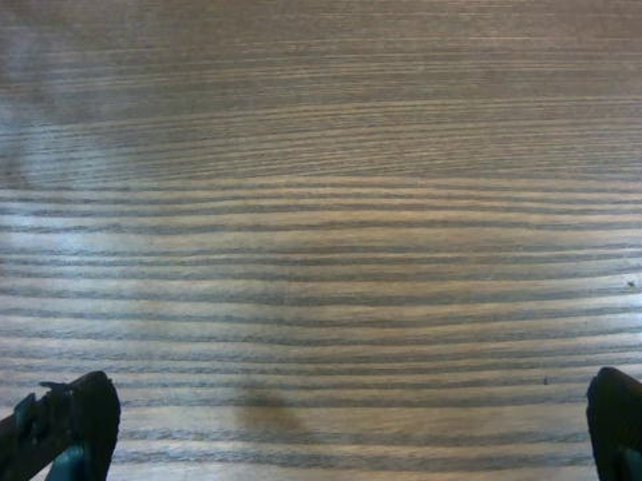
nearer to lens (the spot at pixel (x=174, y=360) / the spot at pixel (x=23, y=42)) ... The spot at pixel (x=174, y=360)
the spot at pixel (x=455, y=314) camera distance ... 0.170 m
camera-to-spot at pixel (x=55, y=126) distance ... 0.191 m
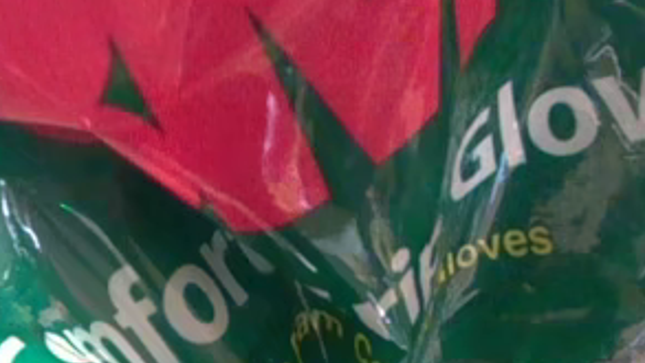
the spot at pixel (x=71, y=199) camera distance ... 0.064 m
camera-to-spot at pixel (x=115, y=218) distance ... 0.065 m
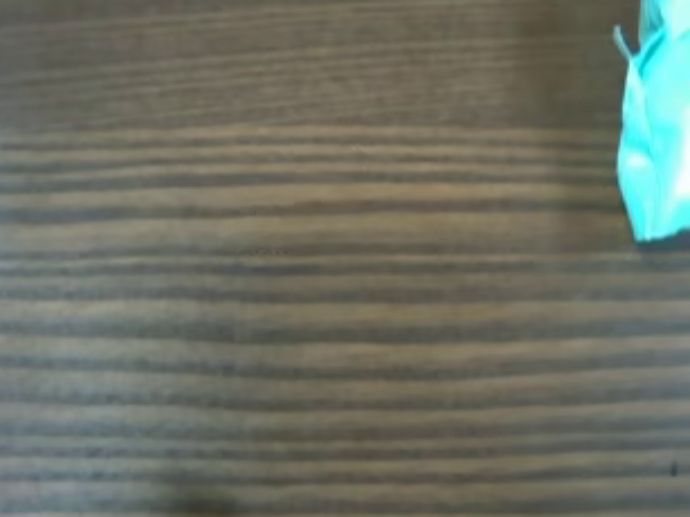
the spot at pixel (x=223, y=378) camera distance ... 0.169 m
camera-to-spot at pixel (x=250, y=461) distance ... 0.165 m
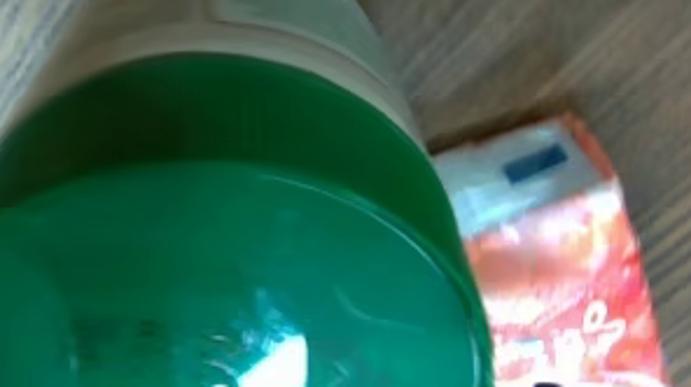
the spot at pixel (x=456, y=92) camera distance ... 0.162 m
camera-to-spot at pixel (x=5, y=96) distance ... 0.150 m
